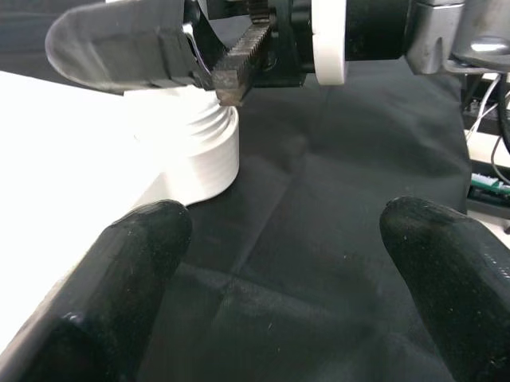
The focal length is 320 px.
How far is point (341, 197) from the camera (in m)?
0.169
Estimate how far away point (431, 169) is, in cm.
18.4
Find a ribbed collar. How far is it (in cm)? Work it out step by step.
Position in the image: (196, 147)
Opposite edges: (152, 150), (238, 125)
Span in the image = sqrt((238 - 152)^2 + (150 - 125)^2) = 90 px
Real span ≈ 4.5 cm
Depth = focal length * real span / span in the image = 320 * 4.5 / 90 = 16.0 cm
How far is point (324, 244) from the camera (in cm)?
15.0
